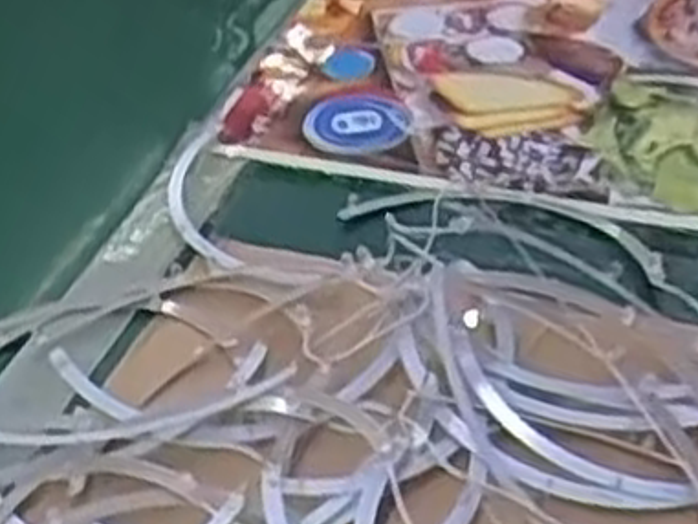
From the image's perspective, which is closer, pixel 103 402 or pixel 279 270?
pixel 103 402

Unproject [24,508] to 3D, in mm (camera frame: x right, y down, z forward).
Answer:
(-129, 98, 524)

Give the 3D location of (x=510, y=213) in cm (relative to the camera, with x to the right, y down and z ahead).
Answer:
(8.1, -2.5, 66.9)

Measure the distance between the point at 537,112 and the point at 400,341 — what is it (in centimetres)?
23.0

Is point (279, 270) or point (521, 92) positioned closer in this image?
point (279, 270)

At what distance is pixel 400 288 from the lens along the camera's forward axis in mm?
564

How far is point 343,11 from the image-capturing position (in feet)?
2.80

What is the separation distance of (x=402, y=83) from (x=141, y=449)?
31.9cm

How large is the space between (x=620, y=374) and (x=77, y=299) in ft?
0.86

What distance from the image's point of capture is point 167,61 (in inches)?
40.46

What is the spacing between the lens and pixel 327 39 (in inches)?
32.81

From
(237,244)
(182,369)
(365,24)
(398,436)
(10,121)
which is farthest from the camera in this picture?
(10,121)

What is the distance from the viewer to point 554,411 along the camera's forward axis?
0.54 meters

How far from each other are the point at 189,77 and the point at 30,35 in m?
0.13

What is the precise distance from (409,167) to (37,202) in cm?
51.7

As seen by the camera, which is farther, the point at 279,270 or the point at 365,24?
the point at 365,24

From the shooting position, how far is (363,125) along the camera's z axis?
0.74 metres

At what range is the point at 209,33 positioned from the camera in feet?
3.28

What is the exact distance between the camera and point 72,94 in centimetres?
106.7

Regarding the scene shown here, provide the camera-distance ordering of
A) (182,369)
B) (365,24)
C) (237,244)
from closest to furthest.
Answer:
(182,369) < (237,244) < (365,24)

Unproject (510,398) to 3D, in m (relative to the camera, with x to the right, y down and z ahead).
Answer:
(0.065, 0.055, 0.549)

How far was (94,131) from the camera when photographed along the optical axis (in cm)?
108.8

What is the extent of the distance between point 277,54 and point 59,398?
1.041 ft
